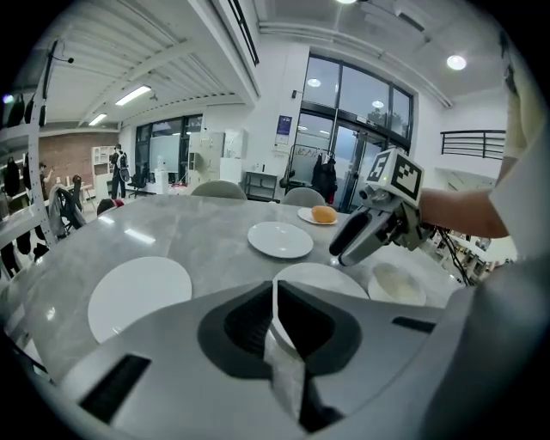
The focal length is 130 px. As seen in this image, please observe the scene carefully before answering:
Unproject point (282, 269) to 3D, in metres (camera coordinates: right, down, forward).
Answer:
(0.011, 0.089, 0.219)

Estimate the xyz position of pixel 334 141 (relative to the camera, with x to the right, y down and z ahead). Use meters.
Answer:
(1.532, -2.027, 2.946)

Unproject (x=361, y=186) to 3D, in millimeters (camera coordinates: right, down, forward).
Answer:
(2456, -941, 3305)

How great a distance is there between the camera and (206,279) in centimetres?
17.0

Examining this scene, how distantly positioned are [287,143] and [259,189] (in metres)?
1.320

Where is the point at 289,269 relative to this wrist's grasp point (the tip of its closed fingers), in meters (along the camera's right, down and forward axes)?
(0.014, 0.031, 0.098)

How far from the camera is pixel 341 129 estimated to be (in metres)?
2.854

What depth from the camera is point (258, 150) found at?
2913 mm

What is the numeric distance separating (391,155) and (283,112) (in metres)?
3.441

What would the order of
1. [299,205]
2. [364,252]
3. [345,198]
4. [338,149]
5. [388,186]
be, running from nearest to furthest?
1. [388,186]
2. [364,252]
3. [299,205]
4. [338,149]
5. [345,198]

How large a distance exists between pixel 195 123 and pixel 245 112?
1.650 metres

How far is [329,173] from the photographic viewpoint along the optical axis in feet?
7.742

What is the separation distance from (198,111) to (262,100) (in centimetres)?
179.6

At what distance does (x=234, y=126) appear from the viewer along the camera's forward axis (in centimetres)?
272.5

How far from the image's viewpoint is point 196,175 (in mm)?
2756

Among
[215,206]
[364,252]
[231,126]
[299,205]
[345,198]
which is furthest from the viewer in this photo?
[345,198]

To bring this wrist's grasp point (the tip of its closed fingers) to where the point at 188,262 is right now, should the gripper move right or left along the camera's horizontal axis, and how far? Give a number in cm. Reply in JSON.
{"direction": "left", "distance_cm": 15.7}

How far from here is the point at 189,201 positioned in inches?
18.19

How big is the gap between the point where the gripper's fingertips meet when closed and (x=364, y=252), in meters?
0.136

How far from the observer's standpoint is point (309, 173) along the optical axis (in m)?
3.144

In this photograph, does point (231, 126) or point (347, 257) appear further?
point (231, 126)

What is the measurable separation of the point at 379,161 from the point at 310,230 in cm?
25.8

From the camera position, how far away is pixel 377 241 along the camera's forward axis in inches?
6.25

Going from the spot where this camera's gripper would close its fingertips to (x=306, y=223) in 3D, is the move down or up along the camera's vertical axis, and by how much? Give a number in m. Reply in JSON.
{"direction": "up", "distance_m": 0.038}

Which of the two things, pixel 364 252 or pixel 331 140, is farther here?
pixel 331 140

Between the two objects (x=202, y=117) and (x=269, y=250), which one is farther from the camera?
(x=202, y=117)

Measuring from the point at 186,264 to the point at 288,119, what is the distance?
11.415 ft
